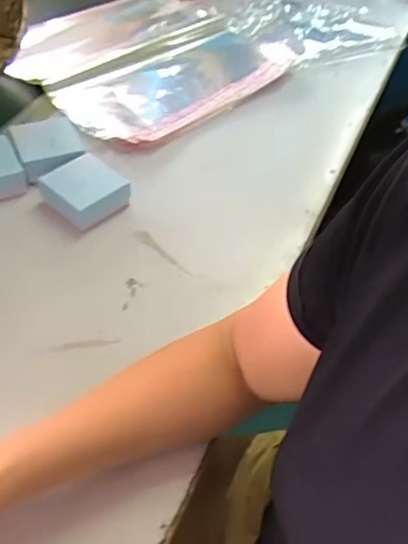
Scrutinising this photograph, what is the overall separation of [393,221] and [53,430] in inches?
10.50

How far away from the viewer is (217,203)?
70.3 centimetres

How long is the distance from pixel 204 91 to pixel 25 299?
0.481 meters

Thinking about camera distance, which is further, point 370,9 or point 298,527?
point 370,9

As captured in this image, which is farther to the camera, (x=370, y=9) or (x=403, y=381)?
(x=370, y=9)

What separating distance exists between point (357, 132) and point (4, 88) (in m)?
0.516

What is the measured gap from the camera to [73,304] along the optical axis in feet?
1.835

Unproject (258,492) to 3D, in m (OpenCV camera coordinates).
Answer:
(0.058, 0.233, 0.559)

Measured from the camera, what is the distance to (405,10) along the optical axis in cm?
104.3

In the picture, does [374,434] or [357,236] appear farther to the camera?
[357,236]

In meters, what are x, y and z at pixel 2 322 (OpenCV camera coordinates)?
(-0.195, 0.050, 0.532)

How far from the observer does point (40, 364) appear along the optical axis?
1.690ft

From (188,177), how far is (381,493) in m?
0.536

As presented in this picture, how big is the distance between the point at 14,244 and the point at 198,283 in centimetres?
20.4

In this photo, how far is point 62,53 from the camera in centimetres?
86.3

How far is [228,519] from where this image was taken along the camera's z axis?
0.550 metres

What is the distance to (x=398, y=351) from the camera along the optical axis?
9.88 inches

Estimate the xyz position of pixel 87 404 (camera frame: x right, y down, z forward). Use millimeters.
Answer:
(-87, 99, 403)

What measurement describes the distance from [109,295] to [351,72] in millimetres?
578

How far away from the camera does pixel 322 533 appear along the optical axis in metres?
0.267

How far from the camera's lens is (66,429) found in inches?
15.08

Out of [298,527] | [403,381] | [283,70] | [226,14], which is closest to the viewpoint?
[403,381]

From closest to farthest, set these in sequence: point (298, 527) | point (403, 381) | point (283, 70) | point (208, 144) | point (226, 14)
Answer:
point (403, 381)
point (298, 527)
point (208, 144)
point (283, 70)
point (226, 14)
